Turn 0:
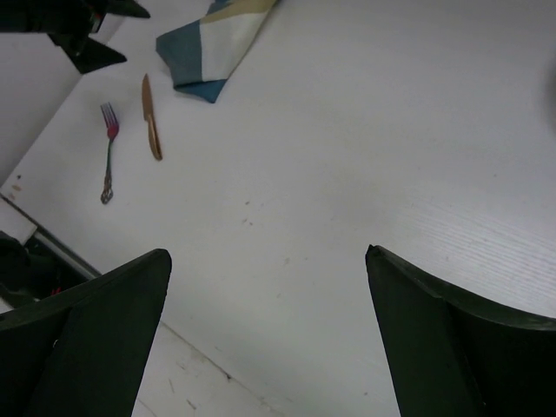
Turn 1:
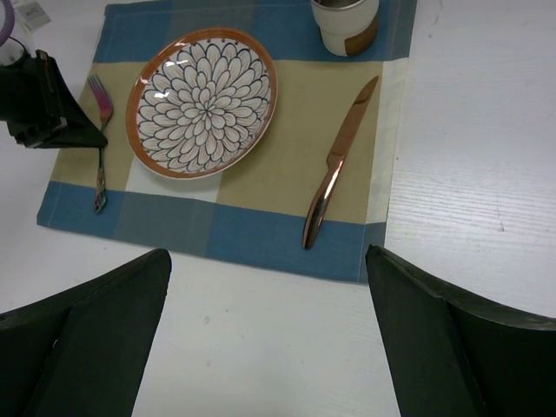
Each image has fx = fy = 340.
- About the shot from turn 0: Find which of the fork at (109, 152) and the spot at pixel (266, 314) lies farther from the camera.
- The fork at (109, 152).
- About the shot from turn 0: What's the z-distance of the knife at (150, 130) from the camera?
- 61.3cm.
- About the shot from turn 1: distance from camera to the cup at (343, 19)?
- 35.6cm.
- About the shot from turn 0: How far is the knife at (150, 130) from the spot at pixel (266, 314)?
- 39.0cm.
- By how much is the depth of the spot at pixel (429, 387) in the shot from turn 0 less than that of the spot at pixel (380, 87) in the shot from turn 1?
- 30.4cm.
